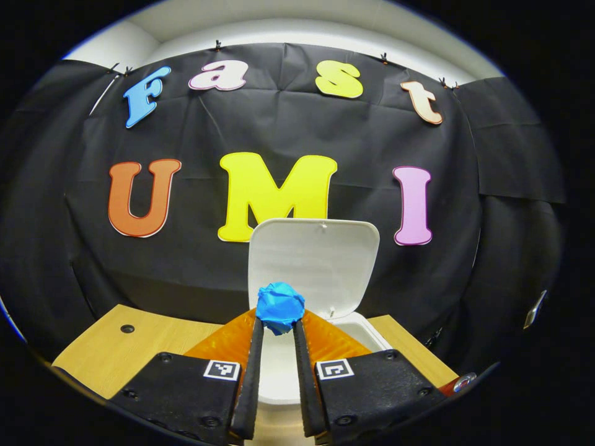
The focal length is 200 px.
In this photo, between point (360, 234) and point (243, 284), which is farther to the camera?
point (243, 284)

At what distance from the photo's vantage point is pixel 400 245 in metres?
0.609

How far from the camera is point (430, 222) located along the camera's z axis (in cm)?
61.9

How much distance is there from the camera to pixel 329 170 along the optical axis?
1.926 ft

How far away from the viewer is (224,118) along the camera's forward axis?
50.7cm

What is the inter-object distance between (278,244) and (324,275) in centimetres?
9.0

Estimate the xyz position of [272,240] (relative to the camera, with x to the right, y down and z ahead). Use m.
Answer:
(-0.032, 0.025, 0.254)

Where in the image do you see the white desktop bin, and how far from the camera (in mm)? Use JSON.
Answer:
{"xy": [363, 331], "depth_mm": 272}

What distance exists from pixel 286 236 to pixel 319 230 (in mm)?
44

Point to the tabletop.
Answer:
(134, 347)

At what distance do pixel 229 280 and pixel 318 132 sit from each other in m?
0.603

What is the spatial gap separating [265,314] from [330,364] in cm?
6.9

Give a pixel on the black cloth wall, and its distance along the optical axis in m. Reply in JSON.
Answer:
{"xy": [207, 259], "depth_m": 0.548}

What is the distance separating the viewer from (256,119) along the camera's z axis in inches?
20.85

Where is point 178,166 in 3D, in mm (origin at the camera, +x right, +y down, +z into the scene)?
(-356, -196, 499)

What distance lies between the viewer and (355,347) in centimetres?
8.0

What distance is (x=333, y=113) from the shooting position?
567 mm

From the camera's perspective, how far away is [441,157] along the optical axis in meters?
0.597
